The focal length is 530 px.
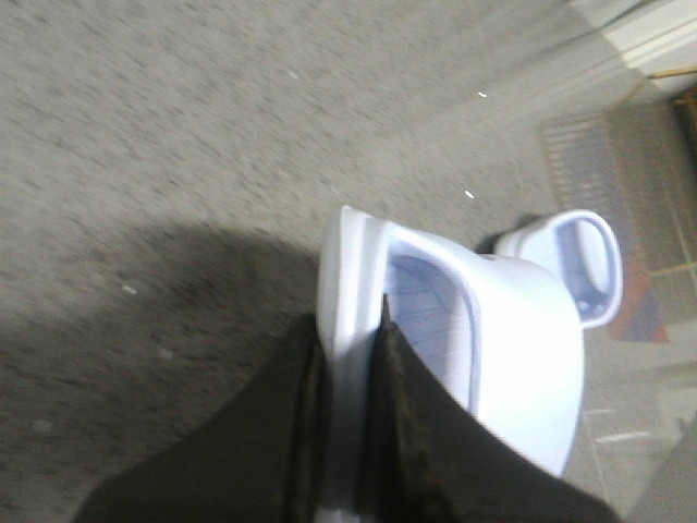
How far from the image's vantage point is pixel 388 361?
9.9 cm

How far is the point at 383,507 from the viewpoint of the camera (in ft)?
0.27

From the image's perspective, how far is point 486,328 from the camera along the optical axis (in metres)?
0.16

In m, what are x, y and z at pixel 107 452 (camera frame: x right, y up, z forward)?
(-0.078, -0.069, 0.173)

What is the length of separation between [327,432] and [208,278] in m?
0.12

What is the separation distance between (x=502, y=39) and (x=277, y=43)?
1.184ft

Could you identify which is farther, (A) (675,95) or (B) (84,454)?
(A) (675,95)

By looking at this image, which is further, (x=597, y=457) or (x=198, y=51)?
(x=597, y=457)

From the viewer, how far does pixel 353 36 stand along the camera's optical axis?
1.178ft

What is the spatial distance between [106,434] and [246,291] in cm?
7.8

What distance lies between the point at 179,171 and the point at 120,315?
2.61 inches

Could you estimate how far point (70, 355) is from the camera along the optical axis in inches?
6.85

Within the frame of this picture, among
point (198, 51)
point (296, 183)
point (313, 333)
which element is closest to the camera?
point (313, 333)

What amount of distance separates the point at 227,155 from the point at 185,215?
0.04 meters

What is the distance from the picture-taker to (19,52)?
19.1 centimetres

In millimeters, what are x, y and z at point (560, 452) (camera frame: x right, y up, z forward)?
(70, -71, 178)

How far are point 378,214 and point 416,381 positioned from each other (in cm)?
23.1

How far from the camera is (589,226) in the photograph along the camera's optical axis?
0.47 m

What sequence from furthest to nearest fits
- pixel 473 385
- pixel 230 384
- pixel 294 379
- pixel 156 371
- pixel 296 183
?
pixel 296 183 → pixel 230 384 → pixel 156 371 → pixel 473 385 → pixel 294 379

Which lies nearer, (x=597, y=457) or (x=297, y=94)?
(x=297, y=94)

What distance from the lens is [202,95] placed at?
0.811 ft

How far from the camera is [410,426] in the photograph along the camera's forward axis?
0.08 m

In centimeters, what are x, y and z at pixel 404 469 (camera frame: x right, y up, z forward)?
(0.7, -3.0, 6.9)
